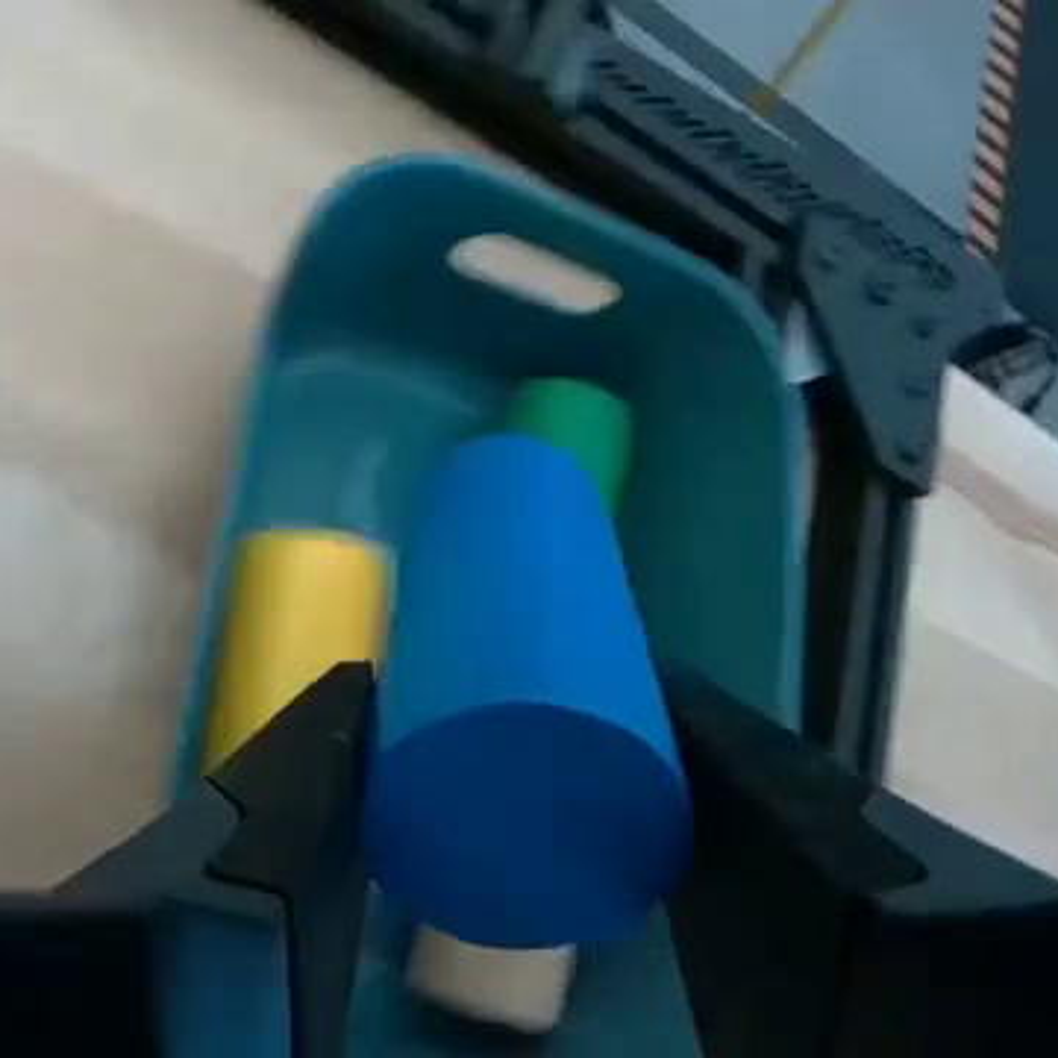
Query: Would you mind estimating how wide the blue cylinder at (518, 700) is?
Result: around 26 mm
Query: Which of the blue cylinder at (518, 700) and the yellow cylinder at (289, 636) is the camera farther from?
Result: the yellow cylinder
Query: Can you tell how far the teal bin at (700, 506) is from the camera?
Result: around 197 mm
